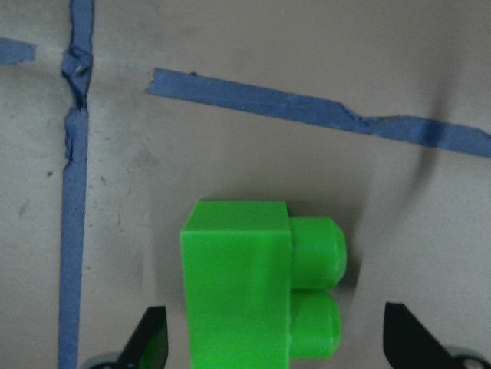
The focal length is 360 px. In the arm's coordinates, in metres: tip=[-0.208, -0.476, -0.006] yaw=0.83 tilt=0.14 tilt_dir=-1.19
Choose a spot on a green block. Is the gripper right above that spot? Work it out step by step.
Green block: at (251, 257)
Going straight down, the gripper lands at: (273, 313)
Error right in the image ≈ -0.007 m
Error up in the image ≈ 0.041 m
Image right, in the arm's axes = (cos(yaw), sin(yaw)) = (cos(0.83), sin(0.83)) = (0.675, 0.738)
Image up, in the arm's axes = (-sin(yaw), cos(yaw)) = (-0.738, 0.675)
Move = error right · image right + error up · image up = -0.007 · (0.675, 0.738) + 0.041 · (-0.738, 0.675) = (-0.035, 0.023) m
Goal = tip + move = (-0.208, -0.476) + (-0.035, 0.023) = (-0.243, -0.453) m
Distance to move = √((-0.035)² + 0.023²) = 0.042 m
Lined up (within 0.02 m)? 0.042 ≥ 0.02, so no
